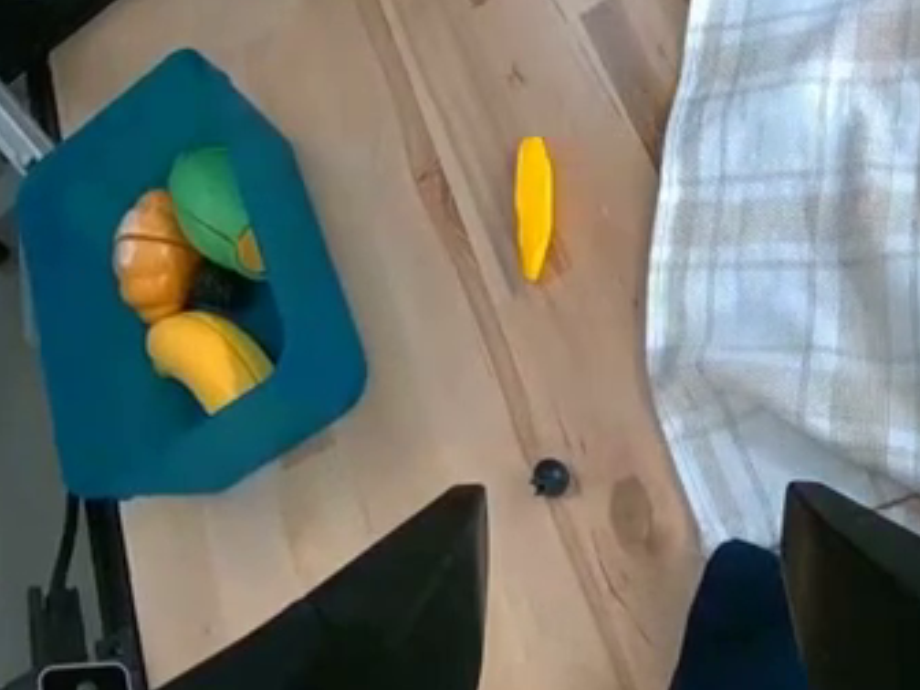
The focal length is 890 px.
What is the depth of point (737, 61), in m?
0.365
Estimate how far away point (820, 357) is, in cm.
31.7
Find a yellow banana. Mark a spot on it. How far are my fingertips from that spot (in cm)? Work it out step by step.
Where the fingertips would meet: pixel (647, 518), depth ~ 10.9 cm
Yellow banana: pixel (206, 354), depth ~ 40.4 cm
Ahead = object depth - fingertip depth = 40.4 - 10.9 = 29.5 cm
Right of the fingertips ~ -17.2 cm
Down from the fingertips ~ -2.4 cm
Total distance = sqrt(ahead**2 + right**2 + down**2) = sqrt(29.5**2 + (-17.2)**2 + (-2.4)**2) = 34.2 cm
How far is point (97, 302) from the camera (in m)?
0.439
